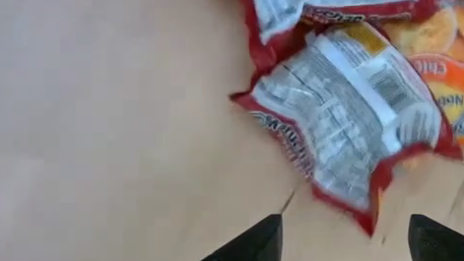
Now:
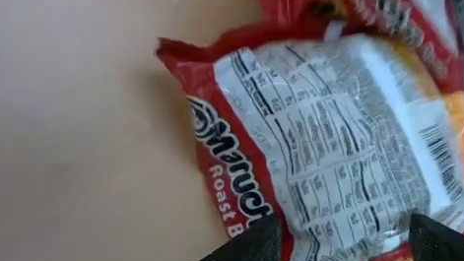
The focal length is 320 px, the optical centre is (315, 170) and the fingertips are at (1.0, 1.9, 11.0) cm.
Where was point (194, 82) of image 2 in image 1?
[248, 105]
